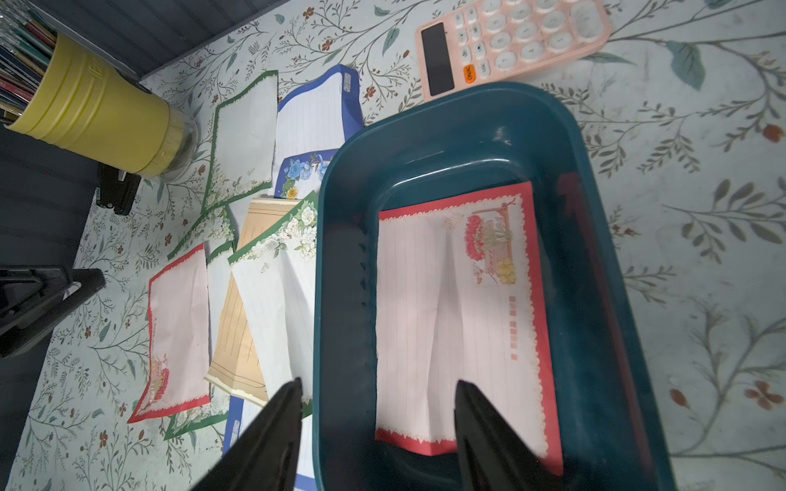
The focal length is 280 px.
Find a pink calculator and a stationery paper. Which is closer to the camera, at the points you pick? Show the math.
Pink calculator: at (498, 39), depth ~ 23.0 cm
Stationery paper: at (459, 285), depth ~ 20.8 cm
Comparison: 20.8 < 23.0
Answer: stationery paper
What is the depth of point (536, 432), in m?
0.172
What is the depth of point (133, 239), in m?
0.434
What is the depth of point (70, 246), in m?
0.514
